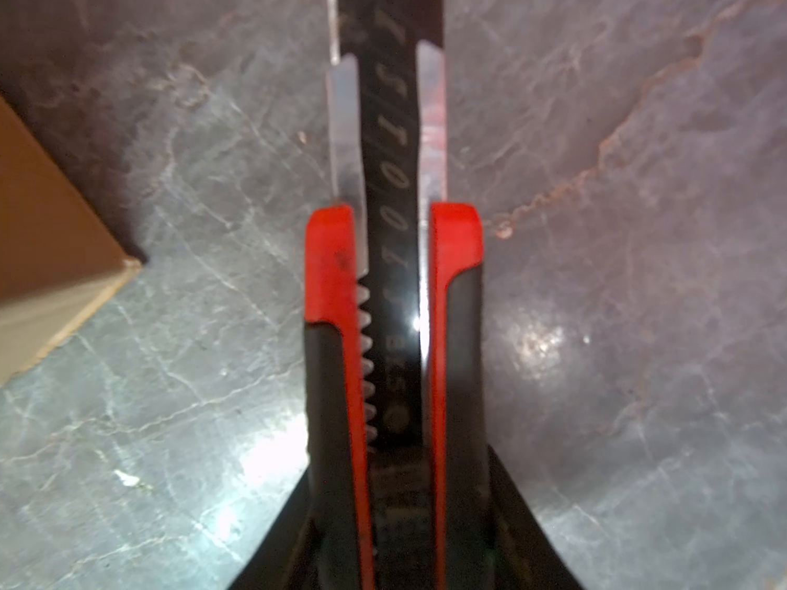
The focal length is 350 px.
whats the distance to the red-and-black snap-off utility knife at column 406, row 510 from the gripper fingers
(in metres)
The gap is 0.023 m.
